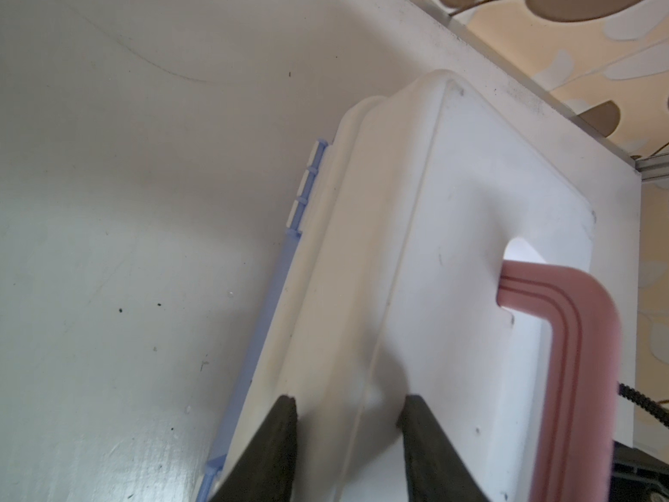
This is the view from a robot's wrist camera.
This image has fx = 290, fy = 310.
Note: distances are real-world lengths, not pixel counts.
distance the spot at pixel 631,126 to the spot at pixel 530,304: 0.55 meters
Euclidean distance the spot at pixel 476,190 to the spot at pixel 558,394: 0.07 meters
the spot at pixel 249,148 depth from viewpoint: 0.20 meters
